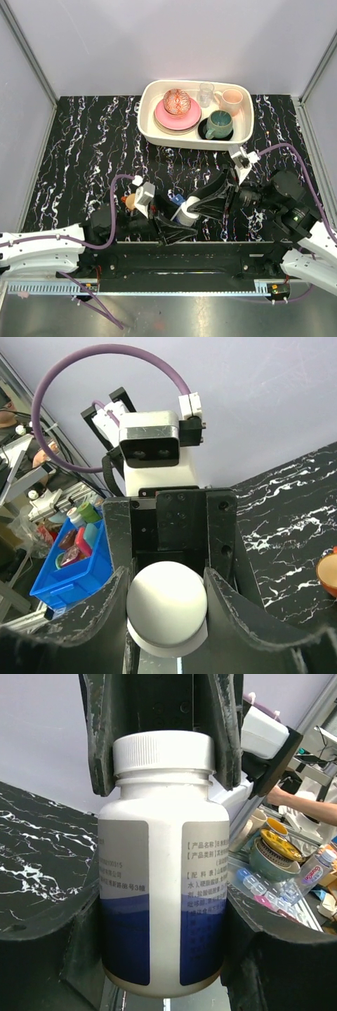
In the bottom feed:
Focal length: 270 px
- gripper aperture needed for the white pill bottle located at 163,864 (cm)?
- Somewhere near 4.6 cm.
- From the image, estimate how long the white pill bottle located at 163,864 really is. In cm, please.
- Around 9.0 cm long.
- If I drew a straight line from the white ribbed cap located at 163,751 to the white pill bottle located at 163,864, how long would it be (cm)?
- They're about 3.5 cm apart.
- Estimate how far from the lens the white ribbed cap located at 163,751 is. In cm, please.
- Close to 8.6 cm.
